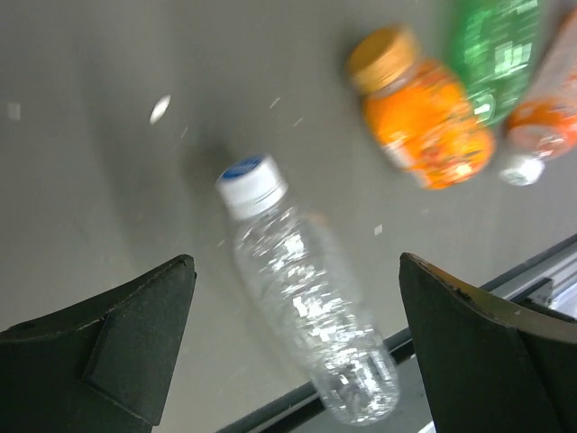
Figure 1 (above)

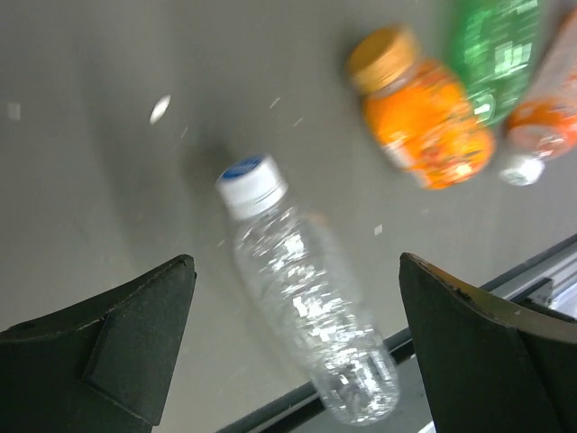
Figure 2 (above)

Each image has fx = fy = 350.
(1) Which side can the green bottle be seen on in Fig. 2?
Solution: right
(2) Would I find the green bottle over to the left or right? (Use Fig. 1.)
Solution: right
